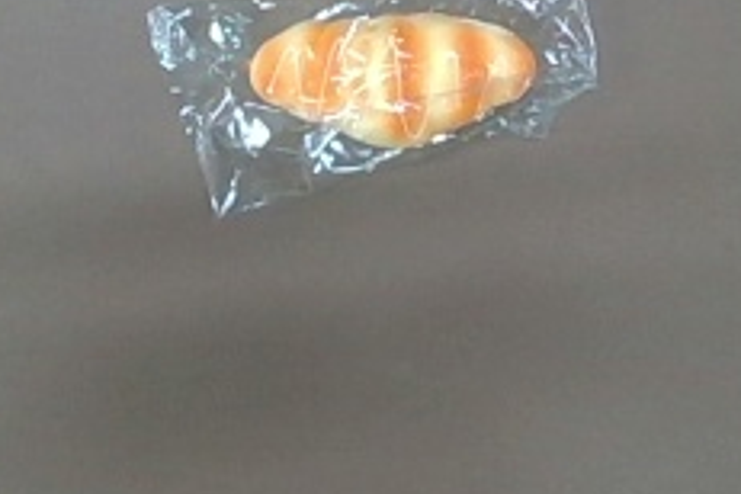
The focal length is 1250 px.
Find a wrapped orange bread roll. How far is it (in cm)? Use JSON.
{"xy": [386, 75], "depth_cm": 58.9}
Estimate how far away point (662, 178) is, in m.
0.620
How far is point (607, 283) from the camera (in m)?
0.627
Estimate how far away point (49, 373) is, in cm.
62.5
